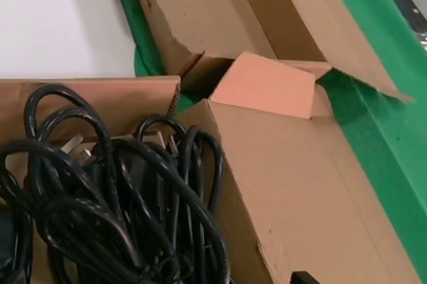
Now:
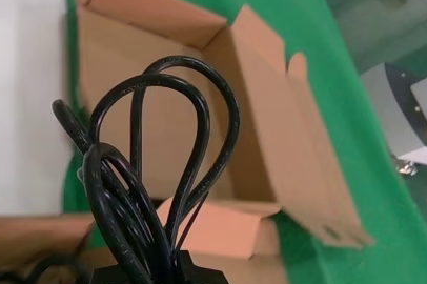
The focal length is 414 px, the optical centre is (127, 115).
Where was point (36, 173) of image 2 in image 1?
[109, 61]
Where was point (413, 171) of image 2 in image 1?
hidden
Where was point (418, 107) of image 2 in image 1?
[416, 9]
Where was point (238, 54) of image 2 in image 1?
out of view
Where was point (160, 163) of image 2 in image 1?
[213, 46]
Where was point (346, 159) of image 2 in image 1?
[372, 35]
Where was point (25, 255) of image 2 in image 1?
[126, 119]
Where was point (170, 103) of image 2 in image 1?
out of view
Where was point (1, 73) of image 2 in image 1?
out of view
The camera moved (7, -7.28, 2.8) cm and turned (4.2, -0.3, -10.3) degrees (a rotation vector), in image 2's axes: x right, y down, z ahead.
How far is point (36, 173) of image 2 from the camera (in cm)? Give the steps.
Match in image 1: (109, 61)
Lens distortion: small
With the camera's turn undone = (109, 61) rotated by (-4.2, 0.3, 10.3) degrees = (118, 89)
Disparity in y = 89 − 173 = -84 px
Pixels from centre = 89 − 115 = -26 px
Depth = (focal length × move down − pixels from centre × move ahead) ÷ disparity = (414 × (-7.28) − (-26) × 2.8) ÷ (-84) = (-3013.92 − (-72.8)) ÷ (-84) = -2941.12 ÷ (-84) = 35.0 cm
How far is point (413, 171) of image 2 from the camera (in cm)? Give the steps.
Match in image 1: hidden, so can't triangulate
Depth by eye ≈ 238.5 cm
